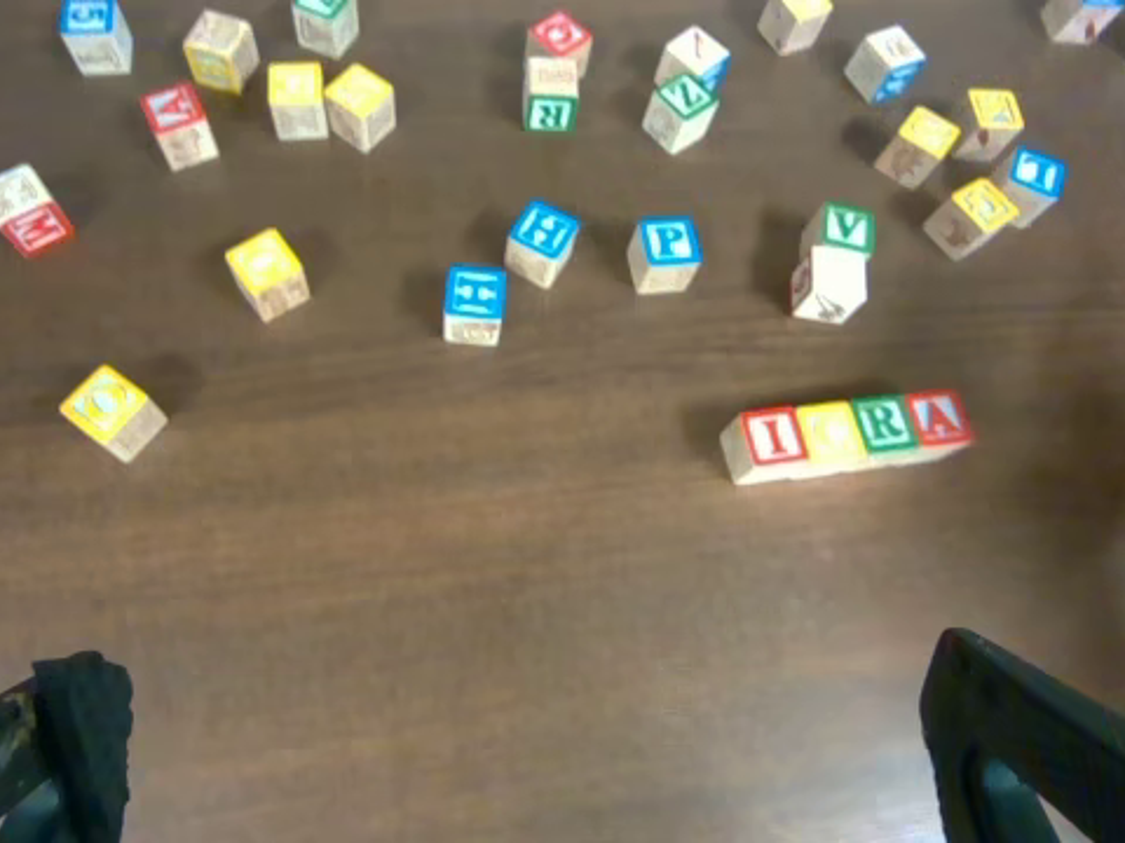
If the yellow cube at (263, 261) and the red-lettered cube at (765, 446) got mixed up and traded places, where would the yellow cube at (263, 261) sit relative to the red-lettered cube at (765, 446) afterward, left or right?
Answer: Right
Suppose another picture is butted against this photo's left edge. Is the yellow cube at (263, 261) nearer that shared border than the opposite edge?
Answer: Yes
